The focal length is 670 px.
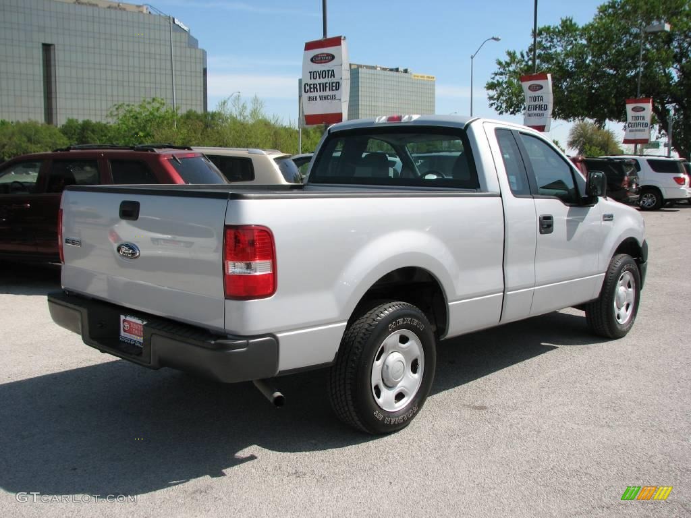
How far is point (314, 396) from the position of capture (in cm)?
482

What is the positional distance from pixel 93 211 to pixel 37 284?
5.94m

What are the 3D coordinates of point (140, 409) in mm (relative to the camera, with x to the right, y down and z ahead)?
(-1400, 1028, 4539)

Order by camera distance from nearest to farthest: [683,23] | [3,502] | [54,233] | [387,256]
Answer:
1. [3,502]
2. [387,256]
3. [54,233]
4. [683,23]

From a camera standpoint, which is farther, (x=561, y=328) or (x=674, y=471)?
(x=561, y=328)

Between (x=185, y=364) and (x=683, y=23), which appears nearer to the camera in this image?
(x=185, y=364)

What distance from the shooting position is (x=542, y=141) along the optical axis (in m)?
5.60

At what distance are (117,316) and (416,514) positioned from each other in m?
2.09

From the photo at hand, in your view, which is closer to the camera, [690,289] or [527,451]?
[527,451]

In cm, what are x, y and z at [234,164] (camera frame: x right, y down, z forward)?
(-193, -165, 1158)

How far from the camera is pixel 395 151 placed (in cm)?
538

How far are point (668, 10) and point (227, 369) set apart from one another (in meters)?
41.4

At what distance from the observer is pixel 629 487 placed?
11.4ft

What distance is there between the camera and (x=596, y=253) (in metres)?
5.84

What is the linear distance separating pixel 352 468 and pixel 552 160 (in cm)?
327

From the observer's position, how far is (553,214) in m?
5.26

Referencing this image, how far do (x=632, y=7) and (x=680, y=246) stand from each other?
94.3ft

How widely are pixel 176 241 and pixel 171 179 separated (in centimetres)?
487

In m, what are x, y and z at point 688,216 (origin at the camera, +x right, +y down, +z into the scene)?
(11.46, -1.43, 22.25)

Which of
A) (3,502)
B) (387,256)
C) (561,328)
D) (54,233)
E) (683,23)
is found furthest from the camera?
(683,23)

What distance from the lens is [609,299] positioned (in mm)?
6129

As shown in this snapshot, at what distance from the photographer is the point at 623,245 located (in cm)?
649

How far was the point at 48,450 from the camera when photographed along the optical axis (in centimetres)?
386
